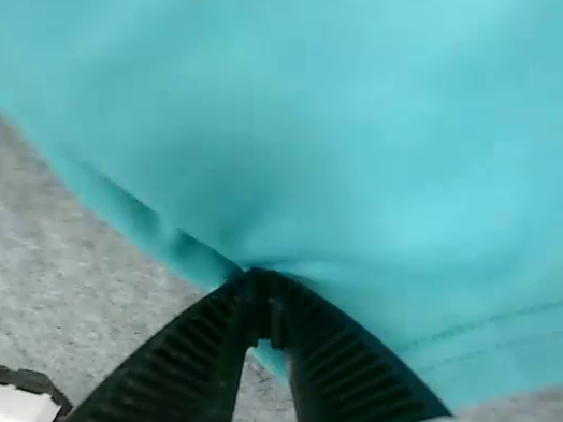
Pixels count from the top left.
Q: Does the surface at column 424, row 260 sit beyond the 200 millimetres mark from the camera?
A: No
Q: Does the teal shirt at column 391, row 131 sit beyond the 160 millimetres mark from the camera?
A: No
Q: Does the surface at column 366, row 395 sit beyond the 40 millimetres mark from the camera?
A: Yes
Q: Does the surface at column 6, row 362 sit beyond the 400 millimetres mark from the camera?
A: No
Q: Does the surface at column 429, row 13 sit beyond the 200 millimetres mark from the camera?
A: No
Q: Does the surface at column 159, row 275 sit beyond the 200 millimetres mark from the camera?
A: No
